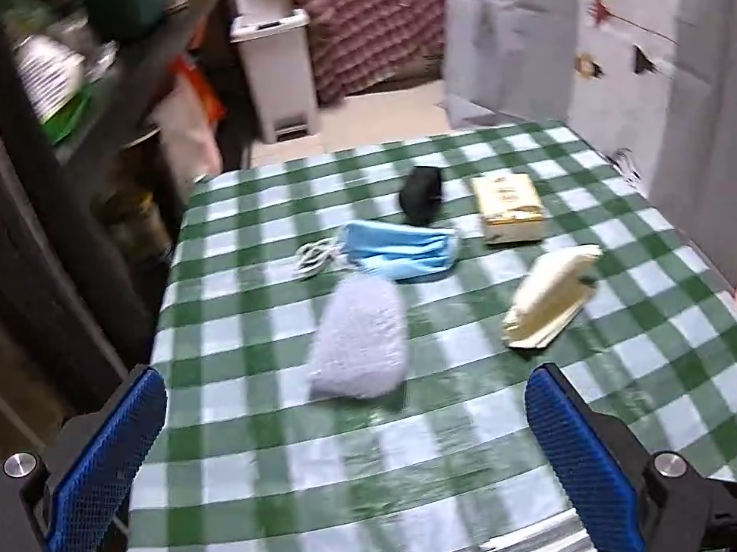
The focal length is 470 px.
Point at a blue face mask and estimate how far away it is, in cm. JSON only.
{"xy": [401, 250], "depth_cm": 36.8}
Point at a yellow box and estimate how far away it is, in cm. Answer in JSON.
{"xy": [508, 208], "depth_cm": 37.4}
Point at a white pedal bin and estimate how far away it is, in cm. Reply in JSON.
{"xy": [272, 77], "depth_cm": 115.7}
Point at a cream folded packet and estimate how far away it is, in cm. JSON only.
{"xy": [549, 302], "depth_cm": 30.1}
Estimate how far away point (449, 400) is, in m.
0.278
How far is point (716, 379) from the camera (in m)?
0.238
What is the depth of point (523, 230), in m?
0.371
